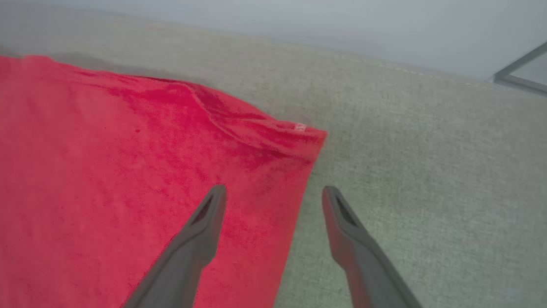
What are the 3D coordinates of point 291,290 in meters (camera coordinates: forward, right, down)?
(0.175, 0.012, 0.097)

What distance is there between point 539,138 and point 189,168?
287 millimetres

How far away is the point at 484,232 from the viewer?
18.3cm

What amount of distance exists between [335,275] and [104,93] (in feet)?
0.791

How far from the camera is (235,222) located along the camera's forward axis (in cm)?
18.3

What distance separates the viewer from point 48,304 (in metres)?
0.169

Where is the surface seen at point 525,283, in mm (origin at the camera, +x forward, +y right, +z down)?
(180, 193, 100)

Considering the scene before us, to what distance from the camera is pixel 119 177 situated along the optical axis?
0.192 m

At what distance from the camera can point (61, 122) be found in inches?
7.99

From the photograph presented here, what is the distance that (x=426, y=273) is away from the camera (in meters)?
0.178

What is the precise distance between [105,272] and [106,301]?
0.80 inches

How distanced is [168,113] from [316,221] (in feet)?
0.496

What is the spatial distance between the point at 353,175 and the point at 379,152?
0.085 feet

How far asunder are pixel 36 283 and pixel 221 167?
0.163 metres

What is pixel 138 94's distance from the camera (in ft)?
0.685

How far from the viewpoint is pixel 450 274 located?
0.178 m

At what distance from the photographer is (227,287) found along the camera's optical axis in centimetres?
17.7

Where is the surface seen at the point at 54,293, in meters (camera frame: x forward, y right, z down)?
(0.171, -0.161, 0.104)
